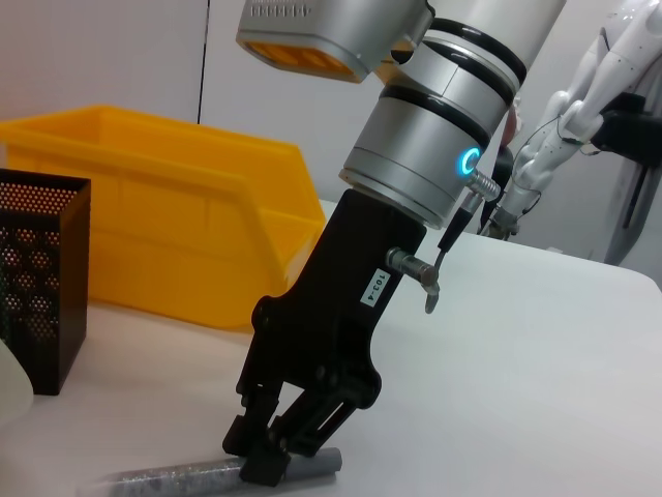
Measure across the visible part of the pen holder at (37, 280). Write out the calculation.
True span ~ 13.1 cm
Opposite edges: (45, 174), (45, 395)
Apparent span = 395 - 174 = 221 px
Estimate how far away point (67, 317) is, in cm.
36.4
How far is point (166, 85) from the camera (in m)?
0.780
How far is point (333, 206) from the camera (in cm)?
82.6
